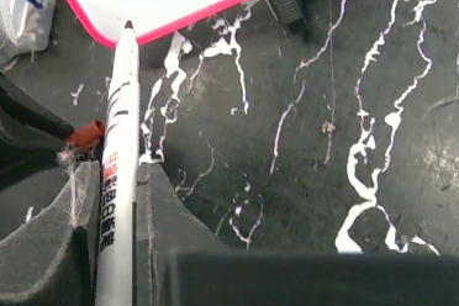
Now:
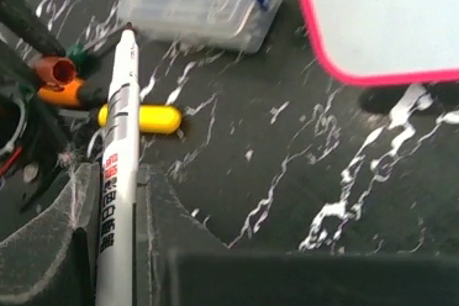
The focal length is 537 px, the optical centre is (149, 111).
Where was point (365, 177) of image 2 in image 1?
[159, 123]
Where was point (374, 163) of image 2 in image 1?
[163, 110]
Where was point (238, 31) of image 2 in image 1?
[21, 32]
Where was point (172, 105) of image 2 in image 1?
out of view
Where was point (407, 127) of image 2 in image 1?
[180, 71]
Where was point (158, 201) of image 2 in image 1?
on the gripper
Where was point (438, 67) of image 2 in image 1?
[183, 13]
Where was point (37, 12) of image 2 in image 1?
out of view
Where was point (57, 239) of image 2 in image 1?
on the gripper
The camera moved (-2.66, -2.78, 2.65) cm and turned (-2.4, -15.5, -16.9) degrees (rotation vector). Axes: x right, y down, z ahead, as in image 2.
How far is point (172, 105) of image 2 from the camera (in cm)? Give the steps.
In image 1: out of view, so can't triangulate
Depth by eye ≈ 43.0 cm
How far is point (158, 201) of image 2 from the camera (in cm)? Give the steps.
In image 1: it moves with the camera, so can't triangulate
Depth by eye ≈ 10.8 cm
